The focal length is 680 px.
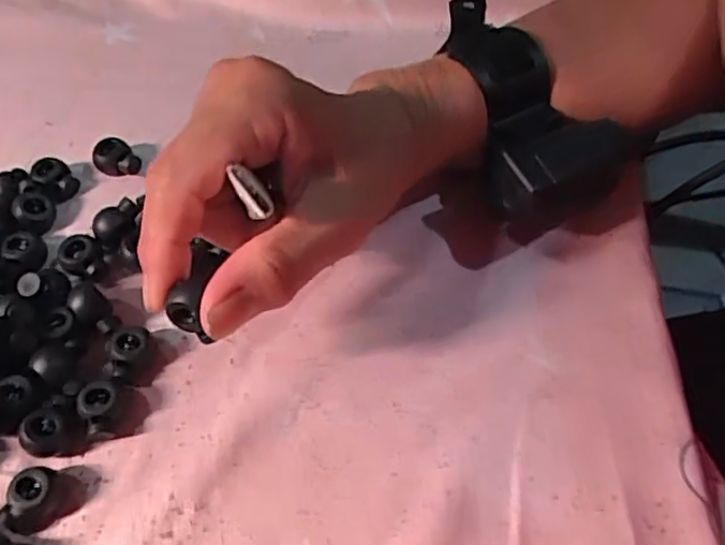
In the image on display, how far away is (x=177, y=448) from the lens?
0.836 feet

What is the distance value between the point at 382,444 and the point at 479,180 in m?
0.13

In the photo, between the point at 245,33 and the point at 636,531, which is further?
the point at 245,33

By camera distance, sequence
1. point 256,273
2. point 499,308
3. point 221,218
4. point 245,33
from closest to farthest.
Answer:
1. point 256,273
2. point 221,218
3. point 499,308
4. point 245,33

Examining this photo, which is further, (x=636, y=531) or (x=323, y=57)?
(x=323, y=57)

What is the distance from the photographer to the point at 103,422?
25.2 centimetres

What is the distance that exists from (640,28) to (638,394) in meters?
0.17

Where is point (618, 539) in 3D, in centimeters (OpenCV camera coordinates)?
(8.9, 9.2, 23.7)

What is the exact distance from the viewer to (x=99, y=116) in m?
0.35

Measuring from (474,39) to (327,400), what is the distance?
17.3 cm

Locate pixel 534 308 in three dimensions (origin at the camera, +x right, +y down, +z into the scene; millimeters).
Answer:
(73, 15, 291)

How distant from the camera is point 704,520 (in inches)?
9.52

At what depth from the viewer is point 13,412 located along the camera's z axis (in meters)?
0.25

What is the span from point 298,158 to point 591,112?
0.502ft

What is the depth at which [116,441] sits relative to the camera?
257 mm

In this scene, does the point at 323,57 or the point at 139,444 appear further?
the point at 323,57

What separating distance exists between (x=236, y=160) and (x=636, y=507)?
18.5cm

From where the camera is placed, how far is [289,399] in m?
0.27

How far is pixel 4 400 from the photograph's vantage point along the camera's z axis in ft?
0.83

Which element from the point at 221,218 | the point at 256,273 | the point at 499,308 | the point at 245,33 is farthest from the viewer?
the point at 245,33

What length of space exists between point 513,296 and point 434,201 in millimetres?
62

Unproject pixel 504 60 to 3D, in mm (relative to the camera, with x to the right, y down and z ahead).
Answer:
(63, -94, 303)

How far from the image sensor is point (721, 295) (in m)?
0.70
